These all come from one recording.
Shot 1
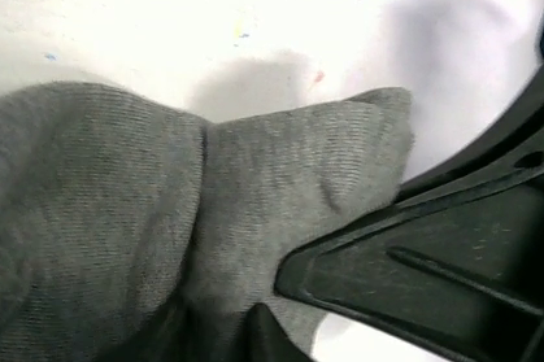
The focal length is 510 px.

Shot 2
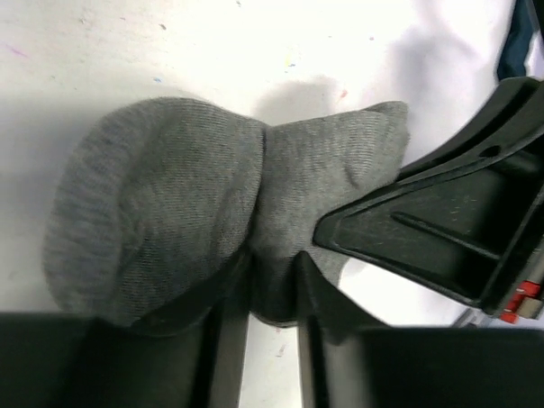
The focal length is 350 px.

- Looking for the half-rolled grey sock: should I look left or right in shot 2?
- left
